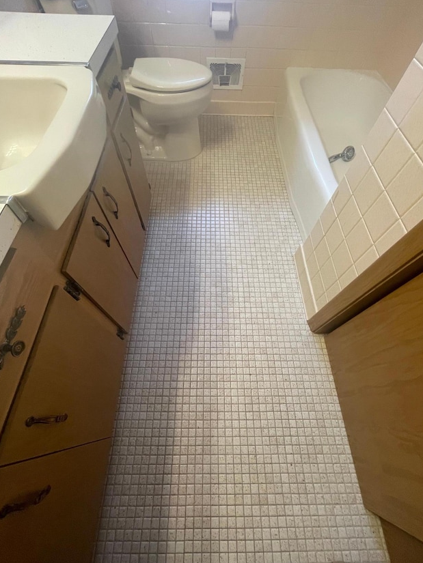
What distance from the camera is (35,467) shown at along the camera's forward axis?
0.58 m

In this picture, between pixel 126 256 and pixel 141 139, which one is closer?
pixel 126 256

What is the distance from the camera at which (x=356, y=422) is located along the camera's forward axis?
39.7 inches

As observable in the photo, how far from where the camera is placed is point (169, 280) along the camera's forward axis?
1.41 metres

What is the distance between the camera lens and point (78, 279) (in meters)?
0.75

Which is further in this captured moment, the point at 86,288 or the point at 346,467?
the point at 346,467

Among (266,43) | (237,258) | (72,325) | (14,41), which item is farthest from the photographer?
(266,43)

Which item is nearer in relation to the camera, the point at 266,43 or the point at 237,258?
the point at 237,258

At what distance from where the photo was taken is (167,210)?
1.66 m

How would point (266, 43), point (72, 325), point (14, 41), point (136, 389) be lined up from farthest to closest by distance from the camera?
point (266, 43) > point (136, 389) > point (14, 41) > point (72, 325)

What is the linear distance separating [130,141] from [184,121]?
1.96 ft

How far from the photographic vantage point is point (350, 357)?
3.44 feet

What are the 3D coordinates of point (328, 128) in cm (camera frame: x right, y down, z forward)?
(72, -95, 185)

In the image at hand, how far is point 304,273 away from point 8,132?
117cm

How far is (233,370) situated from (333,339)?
1.37ft

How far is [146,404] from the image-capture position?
112 cm

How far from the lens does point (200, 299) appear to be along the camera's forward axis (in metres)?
1.36

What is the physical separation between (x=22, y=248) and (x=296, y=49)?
78.8 inches

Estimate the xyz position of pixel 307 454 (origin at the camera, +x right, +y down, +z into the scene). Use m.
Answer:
(0.34, 0.61, 1.04)

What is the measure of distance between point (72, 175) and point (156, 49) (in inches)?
66.9

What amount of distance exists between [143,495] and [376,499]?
2.40ft

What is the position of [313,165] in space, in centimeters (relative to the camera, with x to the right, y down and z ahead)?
(47, -53, 137)

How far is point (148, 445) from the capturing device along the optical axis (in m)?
1.05
